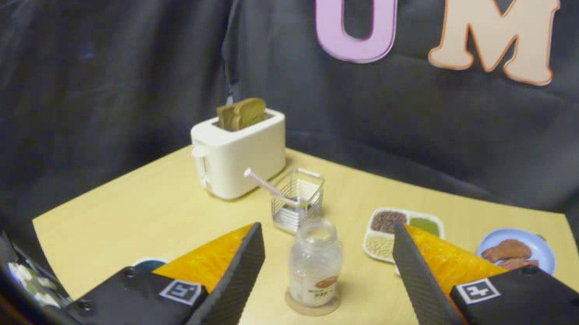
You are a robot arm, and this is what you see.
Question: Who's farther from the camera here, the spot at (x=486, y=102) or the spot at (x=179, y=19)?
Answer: The spot at (x=179, y=19) is more distant.

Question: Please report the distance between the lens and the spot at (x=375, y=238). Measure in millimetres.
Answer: 432 millimeters from the camera.

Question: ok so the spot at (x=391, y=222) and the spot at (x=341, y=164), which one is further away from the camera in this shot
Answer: It's the spot at (x=341, y=164).

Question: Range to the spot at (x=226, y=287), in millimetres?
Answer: The depth is 91 millimeters.

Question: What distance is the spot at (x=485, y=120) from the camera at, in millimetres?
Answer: Roughly 521 millimeters.

